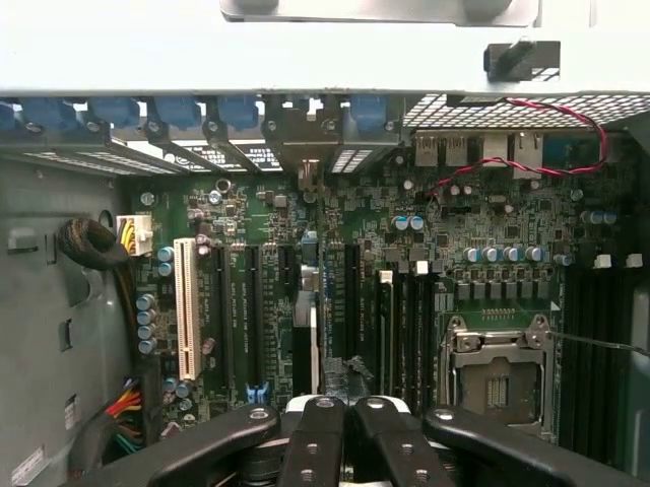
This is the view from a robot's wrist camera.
[request] how far away is the spot at (189, 89) from the camera in this shot
(in mm) Answer in JSON.
[reply] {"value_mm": 96}
[request] Could you estimate how far the spot at (256, 30) is from the camera? (in mm) Answer in JSON.
[reply] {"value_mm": 96}
[request] Under 400mm from the camera, the spot at (441, 286)? Answer in JSON.
[reply] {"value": true}
[request] Who's closer to the camera, the spot at (389, 25) or the spot at (132, 306)? Answer in JSON.
[reply] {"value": "spot at (389, 25)"}
